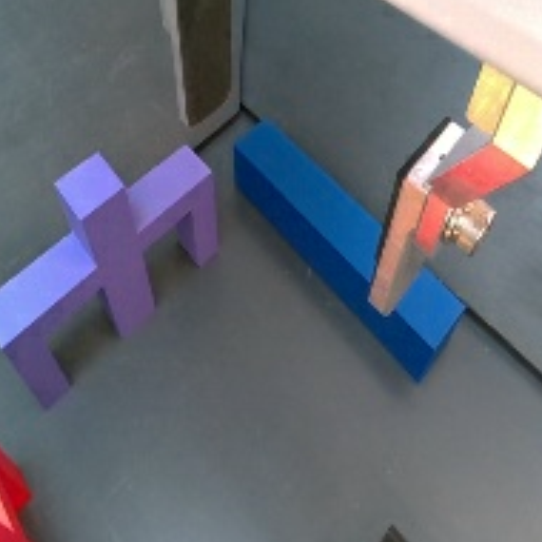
The camera's distance to the spot at 221,332 comes out to 33.2 centimetres.
From the look of it, the spot at 35,517 is 27.0 centimetres from the camera.
The z-distance from the camera to the spot at 372,181 is 37.4 centimetres.
Looking through the camera, the spot at 338,477 is about 28.6 centimetres away.
Looking through the camera, the spot at 420,135 is about 35.5 centimetres away.
With the spot at 517,198 set to zero depth, the spot at 286,41 sits at 9.7 centimetres.
